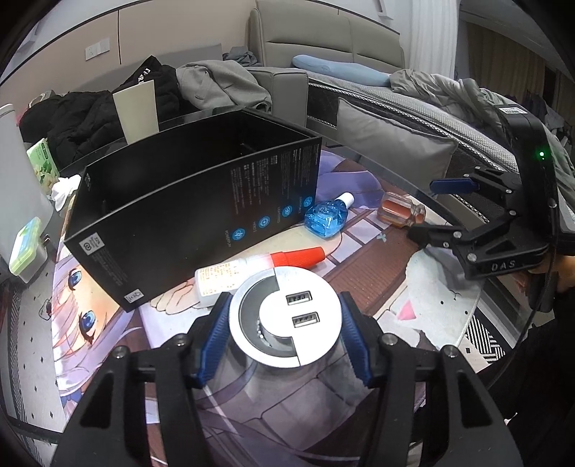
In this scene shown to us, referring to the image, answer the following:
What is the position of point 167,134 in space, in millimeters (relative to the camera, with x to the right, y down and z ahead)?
(-113, -99, 170)

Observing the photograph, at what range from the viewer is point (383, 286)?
146mm

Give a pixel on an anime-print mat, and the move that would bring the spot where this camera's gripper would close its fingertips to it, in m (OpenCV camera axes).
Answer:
(360, 273), offset (0.054, -0.009, 0.023)

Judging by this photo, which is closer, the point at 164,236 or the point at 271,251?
the point at 164,236

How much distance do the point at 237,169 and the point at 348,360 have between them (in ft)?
0.413

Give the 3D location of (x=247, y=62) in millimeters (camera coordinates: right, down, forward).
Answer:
(-234, -1074, 1010)

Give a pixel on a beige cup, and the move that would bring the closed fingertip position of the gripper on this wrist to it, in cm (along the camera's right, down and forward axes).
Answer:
(136, 109), offset (-26.7, -26.7, 14.4)

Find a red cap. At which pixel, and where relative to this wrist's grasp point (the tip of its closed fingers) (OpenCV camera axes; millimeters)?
(299,257), offset (9, -23, 10)

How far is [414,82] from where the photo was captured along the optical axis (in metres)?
0.992

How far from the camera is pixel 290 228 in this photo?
7.23 inches

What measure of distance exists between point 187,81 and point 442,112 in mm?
1319

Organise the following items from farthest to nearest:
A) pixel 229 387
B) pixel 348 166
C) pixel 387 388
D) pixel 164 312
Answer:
pixel 348 166 → pixel 164 312 → pixel 229 387 → pixel 387 388

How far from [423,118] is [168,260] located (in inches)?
34.24

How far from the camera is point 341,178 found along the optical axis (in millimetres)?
245

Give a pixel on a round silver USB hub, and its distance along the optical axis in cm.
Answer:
(283, 316), 10.5 cm

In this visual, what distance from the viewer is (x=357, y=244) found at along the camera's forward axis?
173 mm

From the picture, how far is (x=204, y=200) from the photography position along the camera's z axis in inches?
4.56

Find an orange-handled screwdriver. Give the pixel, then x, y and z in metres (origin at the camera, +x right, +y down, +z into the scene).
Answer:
[400, 211], at (0.099, -0.024, 0.172)

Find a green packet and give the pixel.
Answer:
(43, 161)

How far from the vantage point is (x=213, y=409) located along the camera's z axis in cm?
8.7

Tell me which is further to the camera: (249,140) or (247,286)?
(249,140)

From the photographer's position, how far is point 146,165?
173 mm
